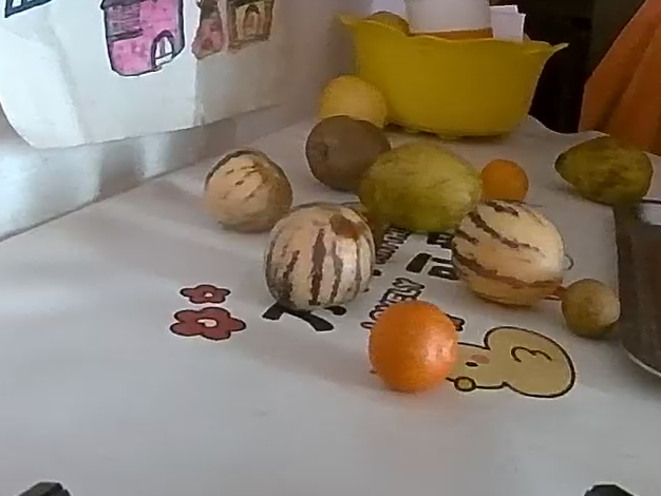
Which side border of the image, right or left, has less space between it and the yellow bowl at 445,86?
right
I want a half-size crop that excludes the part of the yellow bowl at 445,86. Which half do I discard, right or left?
right
